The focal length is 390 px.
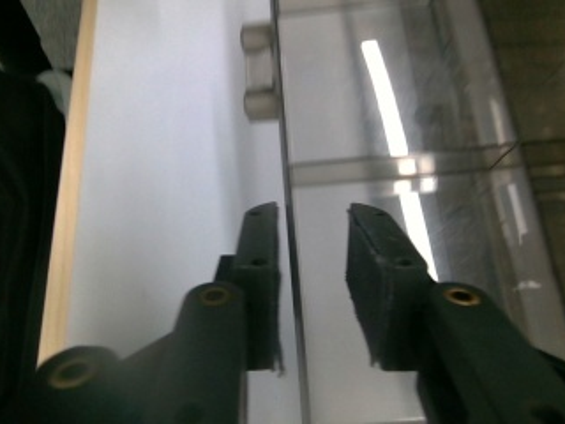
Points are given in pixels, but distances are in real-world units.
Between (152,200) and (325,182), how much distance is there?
0.09 metres

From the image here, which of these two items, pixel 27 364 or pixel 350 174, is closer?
pixel 350 174

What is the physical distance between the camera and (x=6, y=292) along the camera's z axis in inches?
9.32

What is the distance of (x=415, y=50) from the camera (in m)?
0.22

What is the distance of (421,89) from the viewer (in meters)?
0.21

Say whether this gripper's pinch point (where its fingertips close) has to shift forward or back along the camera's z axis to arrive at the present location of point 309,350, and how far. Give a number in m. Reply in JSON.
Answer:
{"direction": "forward", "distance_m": 0.061}

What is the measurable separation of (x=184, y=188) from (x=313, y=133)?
0.243 ft

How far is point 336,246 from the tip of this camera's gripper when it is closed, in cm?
7.8

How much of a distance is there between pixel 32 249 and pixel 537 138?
310 millimetres

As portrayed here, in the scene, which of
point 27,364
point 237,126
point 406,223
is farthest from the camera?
point 27,364

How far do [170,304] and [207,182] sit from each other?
2.50 inches

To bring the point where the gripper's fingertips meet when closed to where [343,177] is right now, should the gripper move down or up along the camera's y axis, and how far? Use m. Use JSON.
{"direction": "up", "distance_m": 0.024}

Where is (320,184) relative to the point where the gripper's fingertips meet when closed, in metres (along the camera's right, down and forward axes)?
(0.011, -0.020, 0.085)

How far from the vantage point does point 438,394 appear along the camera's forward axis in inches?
2.61

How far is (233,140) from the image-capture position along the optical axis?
0.21m

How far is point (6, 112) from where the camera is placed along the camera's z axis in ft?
0.94

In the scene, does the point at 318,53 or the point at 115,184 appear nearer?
the point at 115,184

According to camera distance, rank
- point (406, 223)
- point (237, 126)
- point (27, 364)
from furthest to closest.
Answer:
point (27, 364), point (237, 126), point (406, 223)

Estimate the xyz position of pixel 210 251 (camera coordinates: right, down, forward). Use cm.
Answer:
(-3.5, 1.9, 18.9)

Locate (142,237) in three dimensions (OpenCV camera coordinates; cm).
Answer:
(-7.0, 1.3, 19.1)

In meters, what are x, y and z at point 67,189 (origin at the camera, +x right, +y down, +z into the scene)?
(-0.114, -0.012, 0.203)

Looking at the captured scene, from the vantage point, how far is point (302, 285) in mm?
183

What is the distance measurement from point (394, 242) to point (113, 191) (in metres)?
0.16

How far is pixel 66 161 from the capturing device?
8.22 inches

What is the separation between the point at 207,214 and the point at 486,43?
0.606 ft

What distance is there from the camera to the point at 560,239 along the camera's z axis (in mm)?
184
